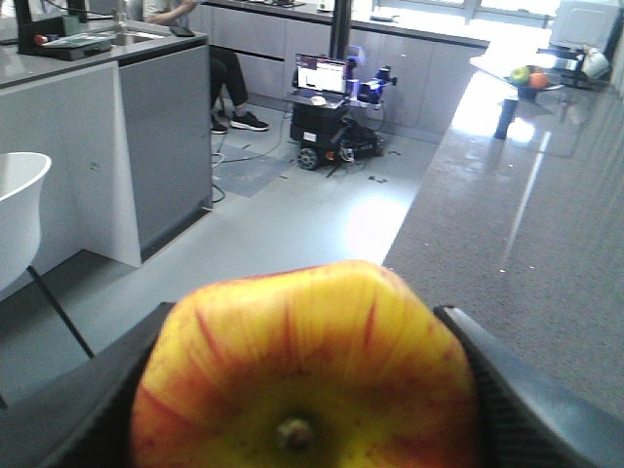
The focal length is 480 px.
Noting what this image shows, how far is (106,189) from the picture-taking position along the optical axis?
80.47 inches

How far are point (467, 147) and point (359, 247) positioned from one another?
1.09m

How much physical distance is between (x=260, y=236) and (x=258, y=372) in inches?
96.08

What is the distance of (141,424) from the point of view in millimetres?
86

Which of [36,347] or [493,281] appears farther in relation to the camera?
[36,347]

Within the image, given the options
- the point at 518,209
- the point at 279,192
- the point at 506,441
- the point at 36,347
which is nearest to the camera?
the point at 506,441

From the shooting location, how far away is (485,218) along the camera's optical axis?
3.619ft

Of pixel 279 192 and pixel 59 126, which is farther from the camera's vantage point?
pixel 279 192

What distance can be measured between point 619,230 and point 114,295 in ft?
5.90

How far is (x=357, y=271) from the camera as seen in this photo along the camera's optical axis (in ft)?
0.30

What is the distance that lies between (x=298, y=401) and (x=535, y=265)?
975 millimetres

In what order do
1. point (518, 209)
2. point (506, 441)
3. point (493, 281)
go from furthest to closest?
point (518, 209)
point (493, 281)
point (506, 441)

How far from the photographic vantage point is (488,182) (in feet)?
4.21

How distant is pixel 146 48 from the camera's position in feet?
6.23

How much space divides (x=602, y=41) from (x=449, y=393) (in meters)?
3.09

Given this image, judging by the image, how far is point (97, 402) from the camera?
77 millimetres

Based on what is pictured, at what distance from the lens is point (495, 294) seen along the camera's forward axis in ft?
2.81

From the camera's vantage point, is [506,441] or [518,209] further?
[518,209]

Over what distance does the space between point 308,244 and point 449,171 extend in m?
1.25

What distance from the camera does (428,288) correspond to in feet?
2.82

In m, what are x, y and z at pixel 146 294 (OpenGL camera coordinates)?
(-0.683, -0.322, -2.039)

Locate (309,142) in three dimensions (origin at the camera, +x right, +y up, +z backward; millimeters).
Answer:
(2, 513, -3266)

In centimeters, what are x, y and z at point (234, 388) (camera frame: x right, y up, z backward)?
(-1.3, -3.0, -8.4)
